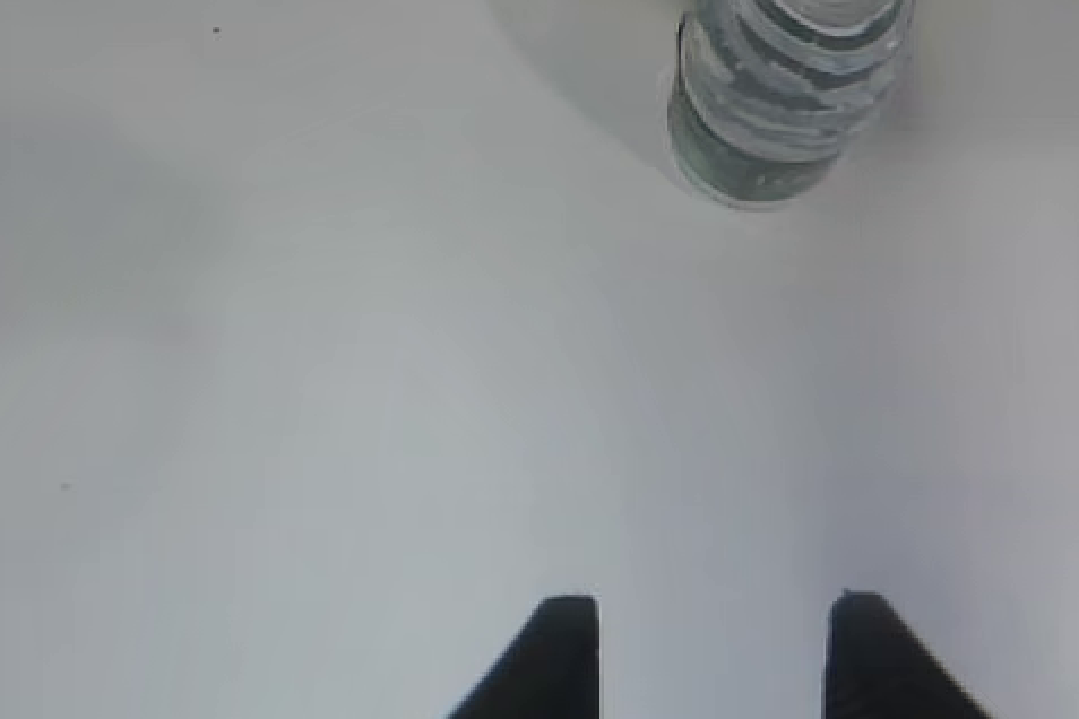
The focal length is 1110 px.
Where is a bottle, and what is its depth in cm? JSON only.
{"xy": [795, 30], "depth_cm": 25.7}
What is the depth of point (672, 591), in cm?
38.9
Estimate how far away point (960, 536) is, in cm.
39.7
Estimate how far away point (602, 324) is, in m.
0.391
